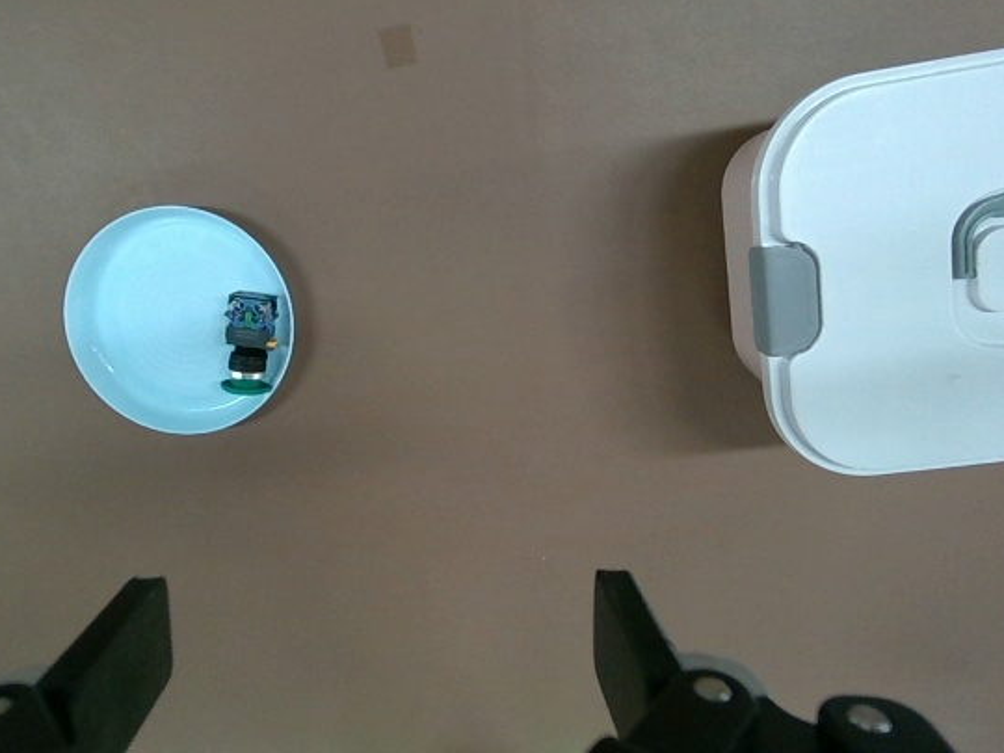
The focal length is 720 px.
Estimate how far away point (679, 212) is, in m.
0.553
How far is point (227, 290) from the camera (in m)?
0.580
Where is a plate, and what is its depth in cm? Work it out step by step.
Location: (151, 283)
Edge pixels: (178, 207), (178, 432)
Apparent span = 432 − 207 = 225 px
Real span ≈ 18.2 cm
Depth = focal length × real span ÷ apparent span = 720 × 18.2 ÷ 225 = 58.2 cm
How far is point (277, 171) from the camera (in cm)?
56.2
